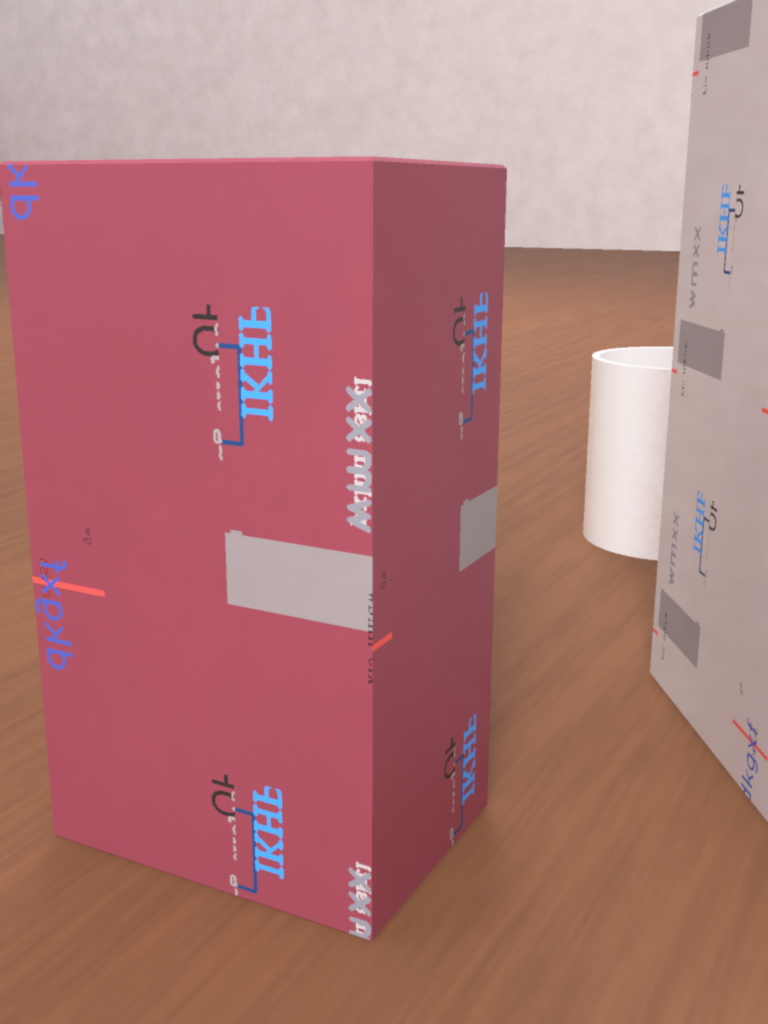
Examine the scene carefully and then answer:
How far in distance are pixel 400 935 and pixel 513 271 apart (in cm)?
229.5

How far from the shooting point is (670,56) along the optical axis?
10.673 feet

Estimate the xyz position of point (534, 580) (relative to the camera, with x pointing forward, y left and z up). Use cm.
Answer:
(48.6, -6.4, -2.9)

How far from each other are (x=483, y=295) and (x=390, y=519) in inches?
2.43

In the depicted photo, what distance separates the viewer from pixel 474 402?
26.2 cm

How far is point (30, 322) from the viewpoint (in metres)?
0.253

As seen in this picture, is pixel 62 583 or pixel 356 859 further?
pixel 62 583

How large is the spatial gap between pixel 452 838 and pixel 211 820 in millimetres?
62

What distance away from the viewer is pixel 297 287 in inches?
8.63

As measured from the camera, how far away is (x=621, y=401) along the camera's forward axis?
506 mm

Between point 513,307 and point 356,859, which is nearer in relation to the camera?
point 356,859

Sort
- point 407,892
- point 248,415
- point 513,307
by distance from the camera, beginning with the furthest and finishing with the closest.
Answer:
point 513,307 → point 407,892 → point 248,415

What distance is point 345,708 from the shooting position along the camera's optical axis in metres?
0.238

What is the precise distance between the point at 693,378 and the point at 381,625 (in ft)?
0.519

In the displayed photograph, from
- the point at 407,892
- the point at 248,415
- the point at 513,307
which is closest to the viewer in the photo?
the point at 248,415

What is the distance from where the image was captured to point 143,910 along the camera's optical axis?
261mm

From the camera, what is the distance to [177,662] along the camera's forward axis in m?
0.257

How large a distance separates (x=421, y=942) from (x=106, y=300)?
155mm

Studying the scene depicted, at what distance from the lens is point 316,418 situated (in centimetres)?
22.4

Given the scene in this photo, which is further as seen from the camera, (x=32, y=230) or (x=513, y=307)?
(x=513, y=307)

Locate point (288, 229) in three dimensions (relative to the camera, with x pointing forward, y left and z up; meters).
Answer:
(0.217, 0.018, 0.054)

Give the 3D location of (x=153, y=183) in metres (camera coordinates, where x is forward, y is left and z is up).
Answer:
(0.229, 0.046, 0.066)

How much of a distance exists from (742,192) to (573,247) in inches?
130.93
